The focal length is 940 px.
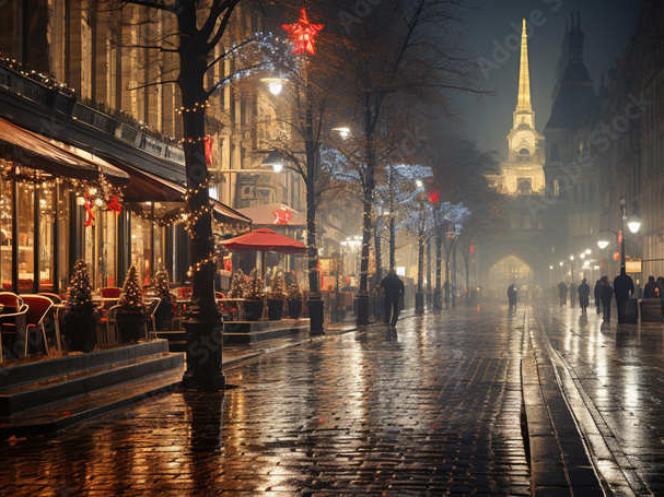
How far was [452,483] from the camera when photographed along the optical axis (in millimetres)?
6746

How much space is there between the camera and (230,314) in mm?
24497

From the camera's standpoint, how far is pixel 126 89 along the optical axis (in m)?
24.4

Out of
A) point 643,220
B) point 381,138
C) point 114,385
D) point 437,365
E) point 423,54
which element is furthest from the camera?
point 643,220

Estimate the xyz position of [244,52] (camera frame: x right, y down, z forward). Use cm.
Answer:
(-273, -610, 2920)

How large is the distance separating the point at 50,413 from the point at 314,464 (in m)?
3.76

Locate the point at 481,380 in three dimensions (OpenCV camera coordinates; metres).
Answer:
(2.19, 1.94, 13.90)

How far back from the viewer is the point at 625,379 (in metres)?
13.7

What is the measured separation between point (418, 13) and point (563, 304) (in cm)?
4721

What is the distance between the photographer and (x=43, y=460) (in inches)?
302

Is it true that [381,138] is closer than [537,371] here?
No

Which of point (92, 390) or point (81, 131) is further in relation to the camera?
point (81, 131)

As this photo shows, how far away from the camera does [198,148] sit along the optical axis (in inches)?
522

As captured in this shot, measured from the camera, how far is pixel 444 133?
70.8m

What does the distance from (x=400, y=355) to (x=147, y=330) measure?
208 inches

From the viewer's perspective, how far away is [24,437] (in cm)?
890

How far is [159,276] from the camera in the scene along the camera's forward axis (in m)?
18.1

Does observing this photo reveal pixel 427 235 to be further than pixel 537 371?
Yes

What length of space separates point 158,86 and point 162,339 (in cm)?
1387

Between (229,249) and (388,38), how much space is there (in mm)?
12203

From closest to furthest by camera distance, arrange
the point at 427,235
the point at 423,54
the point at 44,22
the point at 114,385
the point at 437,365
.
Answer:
the point at 114,385
the point at 437,365
the point at 44,22
the point at 423,54
the point at 427,235

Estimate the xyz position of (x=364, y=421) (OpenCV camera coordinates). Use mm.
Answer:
(336, 1782, 9729)

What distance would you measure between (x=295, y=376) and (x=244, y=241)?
11.7 metres
